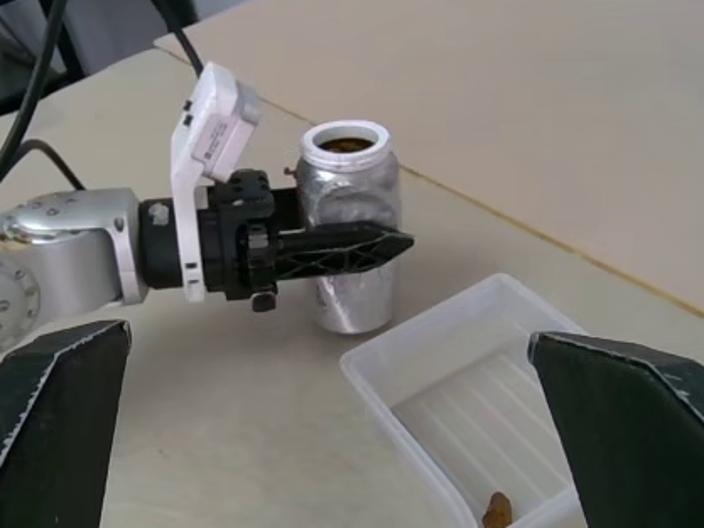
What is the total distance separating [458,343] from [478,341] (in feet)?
0.037

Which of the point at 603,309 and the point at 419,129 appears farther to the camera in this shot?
the point at 419,129

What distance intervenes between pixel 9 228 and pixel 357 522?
0.203 meters

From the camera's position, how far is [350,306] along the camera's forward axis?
35.4 centimetres

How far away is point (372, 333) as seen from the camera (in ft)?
1.201

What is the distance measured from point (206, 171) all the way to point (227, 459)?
13.6cm

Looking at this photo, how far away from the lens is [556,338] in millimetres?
102

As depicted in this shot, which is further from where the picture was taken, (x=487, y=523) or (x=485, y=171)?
(x=485, y=171)

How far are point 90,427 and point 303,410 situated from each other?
256 mm

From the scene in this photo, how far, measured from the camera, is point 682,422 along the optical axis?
7.3 cm

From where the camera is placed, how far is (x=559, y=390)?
10.1 centimetres

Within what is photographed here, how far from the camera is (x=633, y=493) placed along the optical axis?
8.3 centimetres

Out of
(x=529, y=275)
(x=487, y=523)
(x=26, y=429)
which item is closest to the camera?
(x=26, y=429)

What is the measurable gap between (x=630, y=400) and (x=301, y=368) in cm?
27.8

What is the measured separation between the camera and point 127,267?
1.011 feet

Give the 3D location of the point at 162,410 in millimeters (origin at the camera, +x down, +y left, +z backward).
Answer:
(77, 98, -338)

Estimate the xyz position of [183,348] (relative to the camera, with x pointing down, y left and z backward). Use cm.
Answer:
(4.8, 9.6, -37.1)

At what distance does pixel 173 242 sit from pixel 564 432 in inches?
9.61

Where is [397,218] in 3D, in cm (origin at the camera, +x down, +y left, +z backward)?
(-2.2, -2.2, -33.8)

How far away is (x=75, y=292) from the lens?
0.301 metres

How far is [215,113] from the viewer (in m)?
0.278

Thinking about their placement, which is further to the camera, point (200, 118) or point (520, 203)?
point (520, 203)

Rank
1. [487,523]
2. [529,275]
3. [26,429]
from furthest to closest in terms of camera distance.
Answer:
[529,275] → [487,523] → [26,429]
